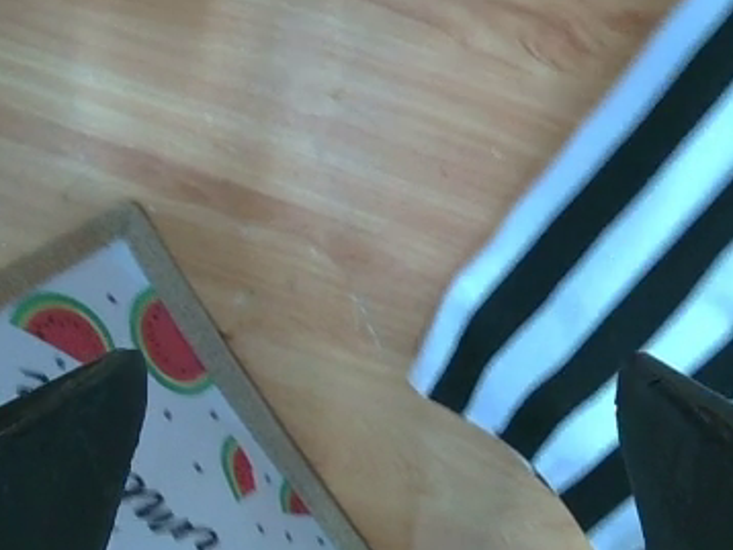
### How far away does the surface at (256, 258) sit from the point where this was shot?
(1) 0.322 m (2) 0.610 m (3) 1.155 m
1

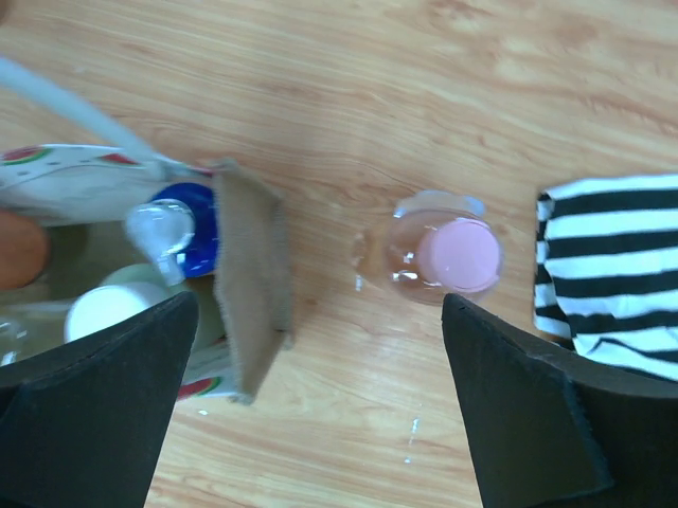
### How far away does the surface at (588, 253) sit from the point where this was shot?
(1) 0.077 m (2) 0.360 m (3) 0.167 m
2

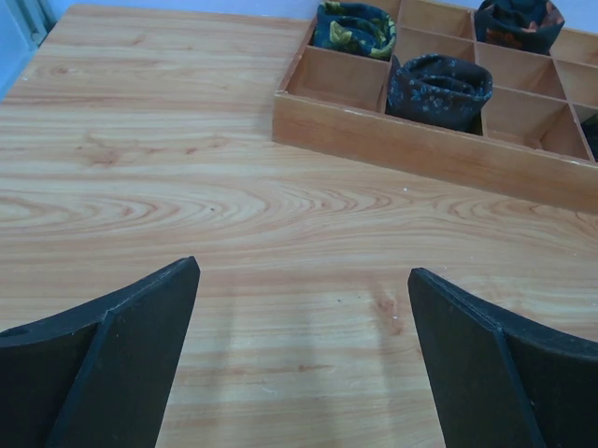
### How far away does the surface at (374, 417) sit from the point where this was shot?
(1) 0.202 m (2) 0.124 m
1

